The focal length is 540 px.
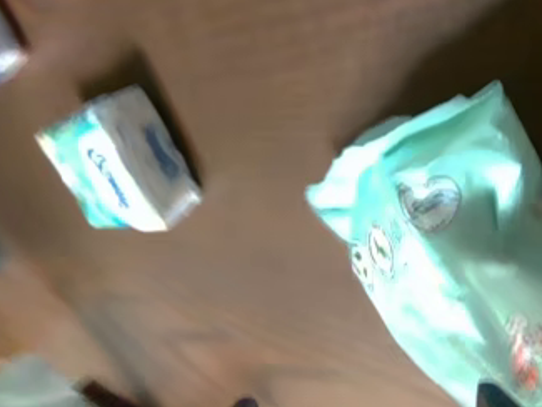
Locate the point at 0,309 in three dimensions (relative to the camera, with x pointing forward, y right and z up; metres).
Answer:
(0.894, -0.410, -0.165)

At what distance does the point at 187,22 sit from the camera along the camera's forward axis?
189 mm

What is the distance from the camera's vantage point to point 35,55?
0.953 ft

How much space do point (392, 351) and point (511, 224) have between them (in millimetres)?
111

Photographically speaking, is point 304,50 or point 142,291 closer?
point 304,50

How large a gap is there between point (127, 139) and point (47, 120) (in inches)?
5.24

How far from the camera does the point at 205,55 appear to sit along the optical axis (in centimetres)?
19.0

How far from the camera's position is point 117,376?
1.881 feet

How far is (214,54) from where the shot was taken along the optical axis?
18.6 centimetres

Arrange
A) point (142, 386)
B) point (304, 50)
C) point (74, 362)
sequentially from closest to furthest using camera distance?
point (304, 50)
point (142, 386)
point (74, 362)

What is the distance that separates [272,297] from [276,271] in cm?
2.0

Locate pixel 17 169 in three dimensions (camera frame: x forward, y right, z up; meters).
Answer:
(0.420, -0.178, 0.023)

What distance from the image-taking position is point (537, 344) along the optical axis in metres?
0.096

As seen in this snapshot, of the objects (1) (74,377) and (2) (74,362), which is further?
(1) (74,377)

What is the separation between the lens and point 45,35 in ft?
0.886

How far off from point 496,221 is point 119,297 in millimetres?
359

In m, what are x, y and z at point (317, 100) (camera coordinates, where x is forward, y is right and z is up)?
(0.162, 0.014, 0.030)

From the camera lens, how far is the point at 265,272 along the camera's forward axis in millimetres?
239

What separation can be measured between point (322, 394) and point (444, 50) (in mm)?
191

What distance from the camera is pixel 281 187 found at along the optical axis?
0.199 metres

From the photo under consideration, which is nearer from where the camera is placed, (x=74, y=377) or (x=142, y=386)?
(x=142, y=386)

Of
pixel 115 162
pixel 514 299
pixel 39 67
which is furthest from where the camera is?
pixel 39 67

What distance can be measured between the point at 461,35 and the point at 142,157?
5.43 inches
